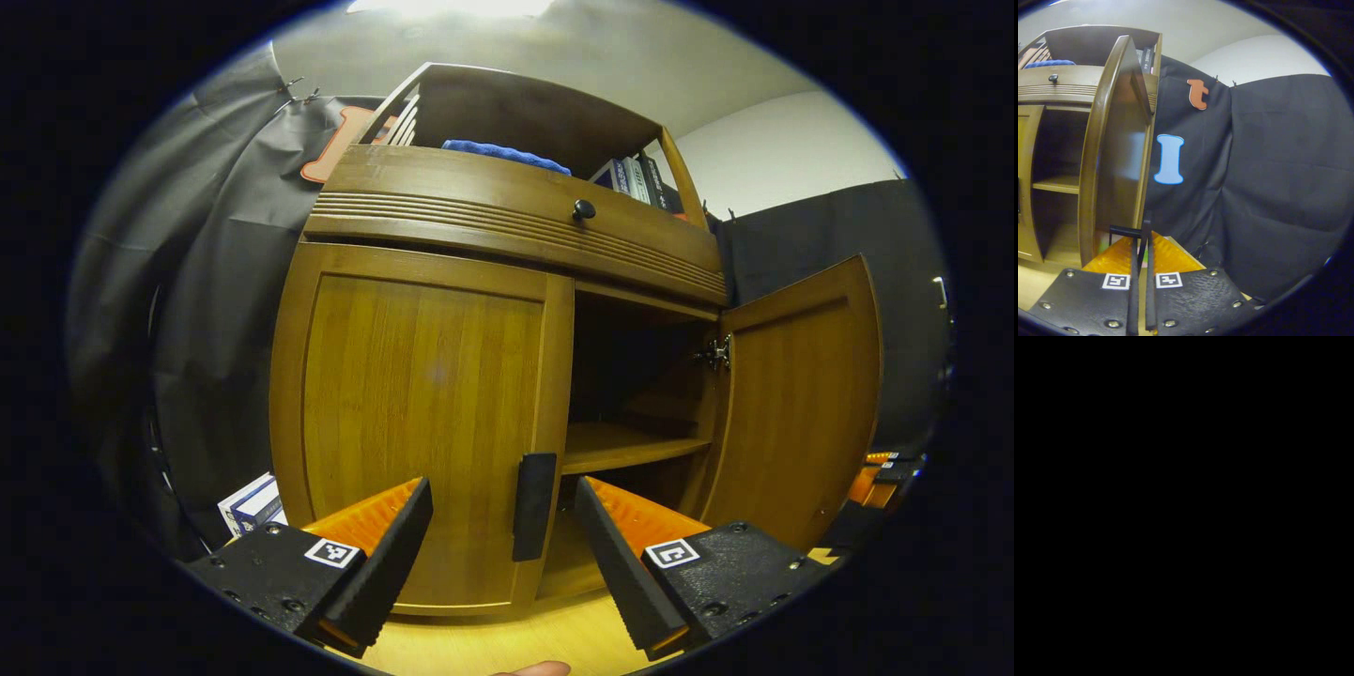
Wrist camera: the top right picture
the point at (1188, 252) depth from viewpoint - 39 in
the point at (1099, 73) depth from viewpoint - 11 in
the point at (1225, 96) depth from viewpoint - 44 in
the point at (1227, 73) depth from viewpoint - 50 in
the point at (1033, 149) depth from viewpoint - 8 in
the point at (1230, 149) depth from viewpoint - 43 in
